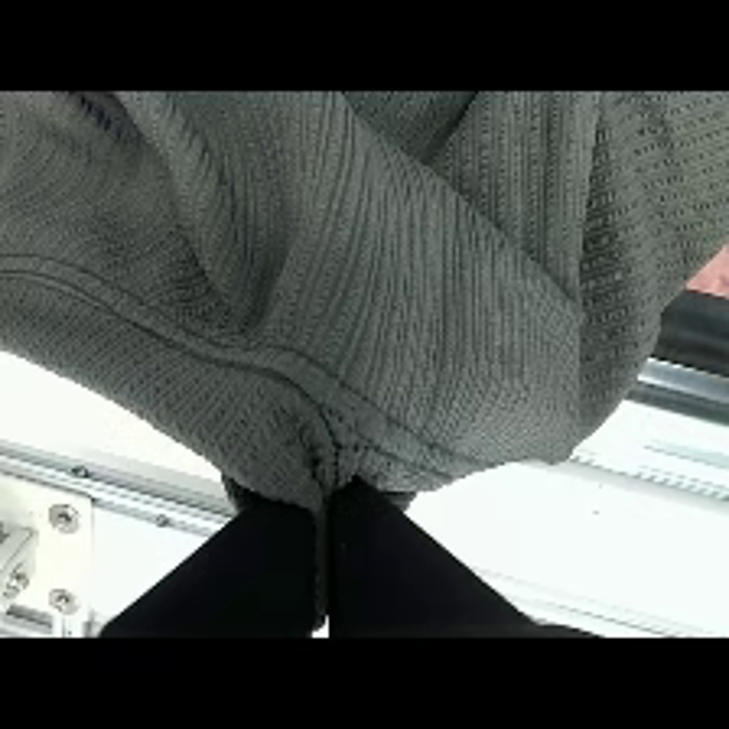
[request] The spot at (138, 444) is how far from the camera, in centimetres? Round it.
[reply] 43 cm
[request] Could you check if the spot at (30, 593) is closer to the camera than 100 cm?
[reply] yes
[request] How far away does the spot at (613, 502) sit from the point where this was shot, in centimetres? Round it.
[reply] 38 cm
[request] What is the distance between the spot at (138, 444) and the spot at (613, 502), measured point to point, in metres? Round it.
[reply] 0.26 m
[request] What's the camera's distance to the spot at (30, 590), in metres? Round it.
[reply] 0.50 m
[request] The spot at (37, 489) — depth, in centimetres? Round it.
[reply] 46 cm
